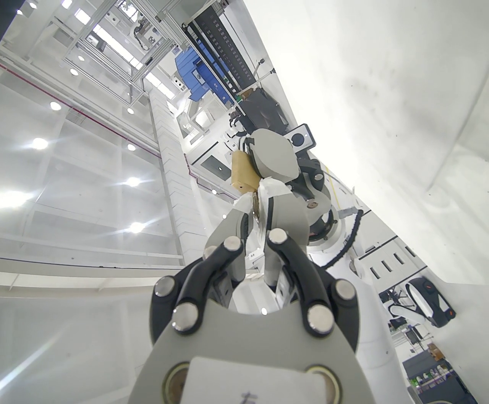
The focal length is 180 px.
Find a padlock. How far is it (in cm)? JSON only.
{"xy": [242, 172], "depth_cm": 13.9}
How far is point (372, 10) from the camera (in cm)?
15.4
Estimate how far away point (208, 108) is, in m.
4.72
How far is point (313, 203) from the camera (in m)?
0.20
